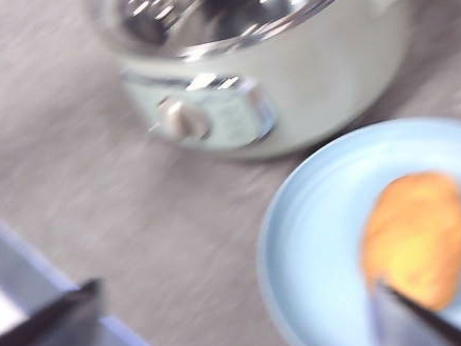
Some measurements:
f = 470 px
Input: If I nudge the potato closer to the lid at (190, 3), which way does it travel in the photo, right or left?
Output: Left
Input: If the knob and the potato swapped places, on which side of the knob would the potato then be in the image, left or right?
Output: Left
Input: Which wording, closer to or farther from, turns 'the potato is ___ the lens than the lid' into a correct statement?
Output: Closer to
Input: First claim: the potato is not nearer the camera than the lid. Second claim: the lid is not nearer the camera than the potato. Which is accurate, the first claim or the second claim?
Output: The second claim
